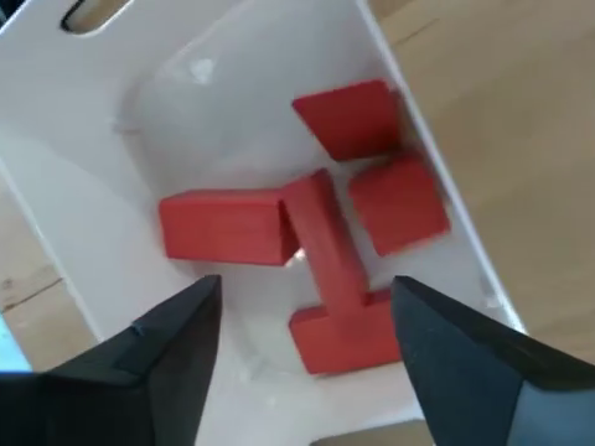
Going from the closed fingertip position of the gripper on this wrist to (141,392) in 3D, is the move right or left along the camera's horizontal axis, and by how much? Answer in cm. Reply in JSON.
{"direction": "left", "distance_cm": 2.6}

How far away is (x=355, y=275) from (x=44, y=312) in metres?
0.24

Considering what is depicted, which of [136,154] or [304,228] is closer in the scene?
[304,228]

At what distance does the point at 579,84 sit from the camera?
0.514ft

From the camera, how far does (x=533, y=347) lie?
2.78 inches

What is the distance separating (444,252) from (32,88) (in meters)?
0.19

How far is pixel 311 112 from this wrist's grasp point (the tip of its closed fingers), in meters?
0.07

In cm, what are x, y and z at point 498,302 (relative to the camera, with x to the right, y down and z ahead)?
(9.1, 3.6, 18.5)

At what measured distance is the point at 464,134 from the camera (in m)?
0.17

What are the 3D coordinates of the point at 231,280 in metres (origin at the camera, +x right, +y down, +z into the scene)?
(-0.037, 0.032, 0.221)

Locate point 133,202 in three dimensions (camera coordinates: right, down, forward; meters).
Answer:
(-0.078, -0.010, 0.187)

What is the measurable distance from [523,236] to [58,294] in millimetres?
284

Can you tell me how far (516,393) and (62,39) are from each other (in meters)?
0.18

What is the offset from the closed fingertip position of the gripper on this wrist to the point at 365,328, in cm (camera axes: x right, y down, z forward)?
(2.7, 3.0, 8.0)

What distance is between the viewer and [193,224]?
18.4cm

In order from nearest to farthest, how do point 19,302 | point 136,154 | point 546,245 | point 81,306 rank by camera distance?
point 81,306 → point 546,245 → point 136,154 → point 19,302

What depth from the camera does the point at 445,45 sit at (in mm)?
166

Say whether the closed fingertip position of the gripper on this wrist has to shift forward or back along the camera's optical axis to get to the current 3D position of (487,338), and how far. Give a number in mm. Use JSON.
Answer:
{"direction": "back", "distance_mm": 37}

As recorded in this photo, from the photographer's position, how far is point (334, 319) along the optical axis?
0.619 feet

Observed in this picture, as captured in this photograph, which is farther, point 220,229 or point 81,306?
point 220,229

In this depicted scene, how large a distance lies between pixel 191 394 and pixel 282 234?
101 mm

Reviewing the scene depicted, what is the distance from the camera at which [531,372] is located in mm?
62

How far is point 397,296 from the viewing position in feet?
0.34

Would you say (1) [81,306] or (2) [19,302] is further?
(2) [19,302]

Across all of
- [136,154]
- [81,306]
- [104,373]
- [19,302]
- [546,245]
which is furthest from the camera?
[19,302]

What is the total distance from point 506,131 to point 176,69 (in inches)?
6.11

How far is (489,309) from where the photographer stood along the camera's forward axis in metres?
0.19
